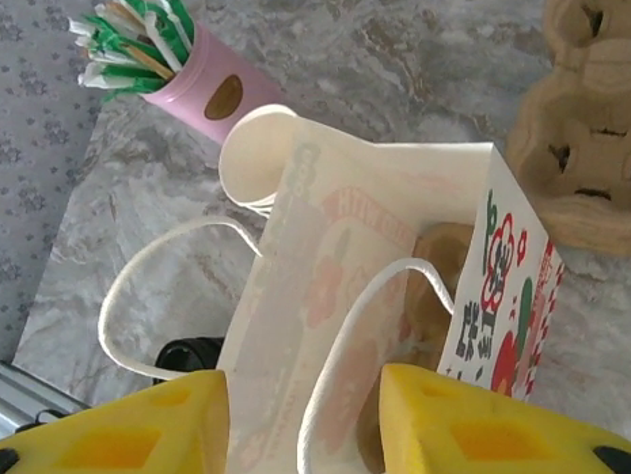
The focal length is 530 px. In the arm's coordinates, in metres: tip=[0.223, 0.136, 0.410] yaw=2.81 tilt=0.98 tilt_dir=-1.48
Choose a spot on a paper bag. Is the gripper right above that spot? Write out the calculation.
Paper bag: at (356, 201)
Where the gripper would land: (576, 411)
Error right in the image ≈ -0.083 m
Error up in the image ≈ 0.126 m
Image right, in the arm's axes = (cos(yaw), sin(yaw)) = (cos(2.81), sin(2.81)) = (-0.946, 0.326)
Image up, in the arm's axes = (-sin(yaw), cos(yaw)) = (-0.326, -0.946)
Move = error right · image right + error up · image up = -0.083 · (-0.946, 0.326) + 0.126 · (-0.326, -0.946) = (0.037, -0.146) m
Goal = tip + move = (0.223, 0.136) + (0.037, -0.146) = (0.260, -0.010) m
Distance to move = √(0.037² + (-0.146)²) = 0.151 m
Lined up (within 0.02 m)? 0.151 ≥ 0.02, so no
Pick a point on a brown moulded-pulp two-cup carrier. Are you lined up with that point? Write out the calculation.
Brown moulded-pulp two-cup carrier: at (603, 150)
Where the gripper would land: (576, 411)
Error right in the image ≈ 0.061 m
Error up in the image ≈ 0.166 m
Image right, in the arm's axes = (cos(yaw), sin(yaw)) = (cos(2.81), sin(2.81)) = (-0.946, 0.326)
Image up, in the arm's axes = (-sin(yaw), cos(yaw)) = (-0.326, -0.946)
Move = error right · image right + error up · image up = 0.061 · (-0.946, 0.326) + 0.166 · (-0.326, -0.946) = (-0.112, -0.137) m
Goal = tip + move = (0.223, 0.136) + (-0.112, -0.137) = (0.111, -0.001) m
Distance to move = √((-0.112)² + (-0.137)²) = 0.177 m
Lined up (within 0.02 m)? 0.177 ≥ 0.02, so no
